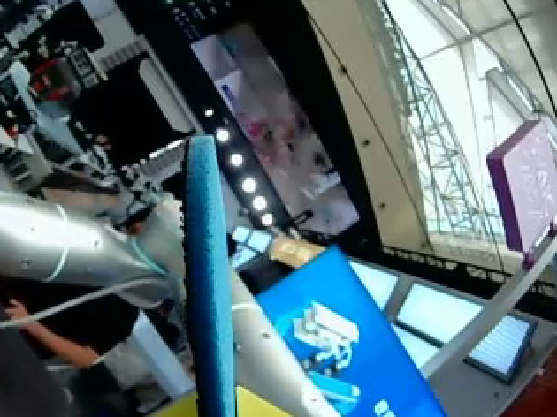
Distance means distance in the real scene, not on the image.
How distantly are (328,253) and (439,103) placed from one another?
4.837 metres

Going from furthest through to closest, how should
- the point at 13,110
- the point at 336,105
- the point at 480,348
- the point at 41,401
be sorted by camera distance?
the point at 336,105, the point at 480,348, the point at 13,110, the point at 41,401

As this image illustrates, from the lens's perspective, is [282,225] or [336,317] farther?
[282,225]

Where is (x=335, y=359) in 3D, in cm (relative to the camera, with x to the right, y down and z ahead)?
(24.8, 61.8, 145.3)

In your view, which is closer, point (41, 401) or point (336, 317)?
point (41, 401)

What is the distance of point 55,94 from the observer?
16.049 feet

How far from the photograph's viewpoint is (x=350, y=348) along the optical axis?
4.834 ft

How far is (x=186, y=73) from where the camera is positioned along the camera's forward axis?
19.758ft

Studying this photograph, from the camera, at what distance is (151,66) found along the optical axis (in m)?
5.800

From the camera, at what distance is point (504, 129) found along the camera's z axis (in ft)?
15.571

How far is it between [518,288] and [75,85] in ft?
20.014

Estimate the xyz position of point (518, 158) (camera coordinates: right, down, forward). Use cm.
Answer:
(132.8, -30.5, 174.0)

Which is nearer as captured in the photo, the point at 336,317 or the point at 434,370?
the point at 336,317

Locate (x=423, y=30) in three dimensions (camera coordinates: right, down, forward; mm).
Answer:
(2406, -2887, 5266)

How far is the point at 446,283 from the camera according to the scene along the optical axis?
465.9cm

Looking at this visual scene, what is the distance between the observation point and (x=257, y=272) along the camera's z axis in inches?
264.91

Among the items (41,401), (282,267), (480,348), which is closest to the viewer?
(41,401)

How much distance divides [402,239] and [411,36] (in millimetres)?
3555

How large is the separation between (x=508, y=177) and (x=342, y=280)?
106.8 centimetres

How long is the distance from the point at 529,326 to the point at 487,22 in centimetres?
412.6

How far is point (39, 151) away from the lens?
7.025 ft

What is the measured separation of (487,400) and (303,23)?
564.3cm

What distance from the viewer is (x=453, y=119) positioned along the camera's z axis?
5.427m
